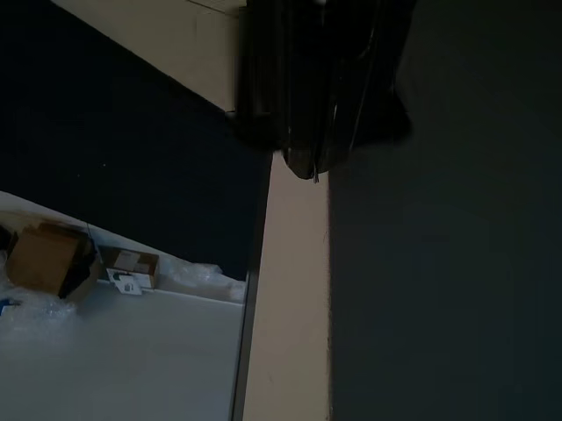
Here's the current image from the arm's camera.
Compute the depth difference, the point at (x=53, y=122) minus the point at (x=166, y=41).
[a] 152.2 centimeters [b] 31.5 centimeters [c] 69.2 centimeters [d] 14.3 centimeters
[d]
The point at (x=53, y=122) and the point at (x=497, y=400): distance?
[a] 668.7 centimeters [b] 371.2 centimeters [c] 206.1 centimeters [d] 114.4 centimeters
[d]
Work out which of the point at (x=151, y=89) and the point at (x=497, y=400) is closer to the camera.
[a] the point at (x=497, y=400) [b] the point at (x=151, y=89)
[a]
